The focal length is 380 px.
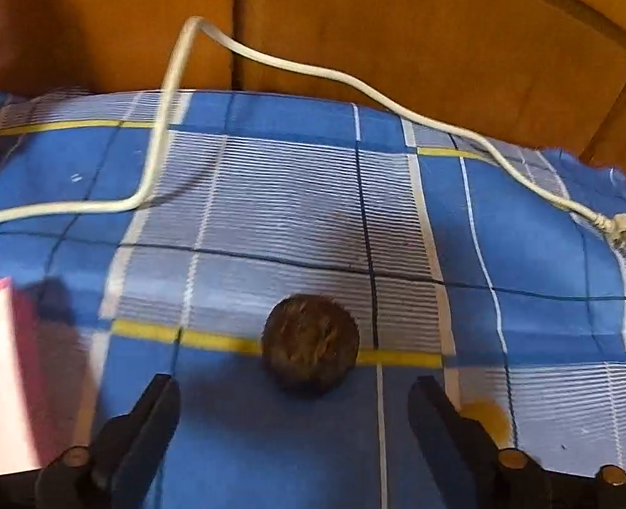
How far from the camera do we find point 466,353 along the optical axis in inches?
7.44

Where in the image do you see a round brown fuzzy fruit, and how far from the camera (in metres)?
(310,342), 0.155 metres

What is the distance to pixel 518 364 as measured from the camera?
7.48 inches

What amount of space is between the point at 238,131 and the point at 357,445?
216 millimetres

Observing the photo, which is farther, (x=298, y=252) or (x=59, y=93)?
(x=59, y=93)

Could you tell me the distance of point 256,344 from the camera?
172 millimetres

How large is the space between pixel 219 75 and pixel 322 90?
0.090m

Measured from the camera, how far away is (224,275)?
0.621 feet

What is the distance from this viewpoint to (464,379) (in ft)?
0.592

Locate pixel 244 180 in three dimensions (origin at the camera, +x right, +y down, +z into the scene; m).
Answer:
(-0.042, -0.047, 0.233)

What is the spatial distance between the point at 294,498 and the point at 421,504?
0.058 m

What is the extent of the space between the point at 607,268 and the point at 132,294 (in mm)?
317

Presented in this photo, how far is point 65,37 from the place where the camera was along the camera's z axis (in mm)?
244

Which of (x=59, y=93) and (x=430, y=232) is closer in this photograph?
(x=430, y=232)

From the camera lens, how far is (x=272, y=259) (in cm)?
20.1

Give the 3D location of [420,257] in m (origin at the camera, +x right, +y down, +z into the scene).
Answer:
(0.064, 0.001, 0.221)

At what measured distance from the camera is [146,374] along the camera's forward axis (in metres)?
0.152

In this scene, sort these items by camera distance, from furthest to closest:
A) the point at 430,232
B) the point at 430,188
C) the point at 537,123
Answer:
the point at 537,123 > the point at 430,188 > the point at 430,232
